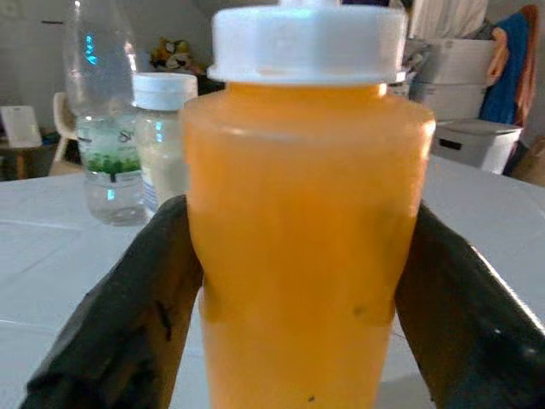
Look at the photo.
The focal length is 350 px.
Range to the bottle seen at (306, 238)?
About 62 millimetres.
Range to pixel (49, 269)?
About 254 millimetres.
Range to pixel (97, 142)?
About 279 millimetres.
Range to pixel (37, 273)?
About 249 millimetres.
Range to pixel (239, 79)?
About 62 millimetres.
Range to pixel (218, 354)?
About 86 millimetres.
